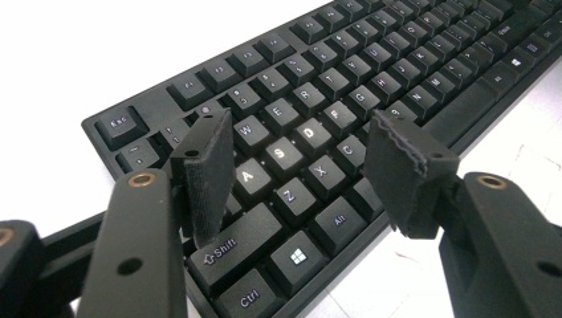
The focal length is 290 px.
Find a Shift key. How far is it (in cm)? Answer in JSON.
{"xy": [218, 263], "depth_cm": 10.9}
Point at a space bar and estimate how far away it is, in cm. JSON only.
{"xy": [453, 121], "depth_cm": 15.6}
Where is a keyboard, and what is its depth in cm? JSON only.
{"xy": [434, 61], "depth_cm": 17.3}
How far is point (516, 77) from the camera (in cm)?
17.7
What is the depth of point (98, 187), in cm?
13.8
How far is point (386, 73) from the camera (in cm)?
16.5
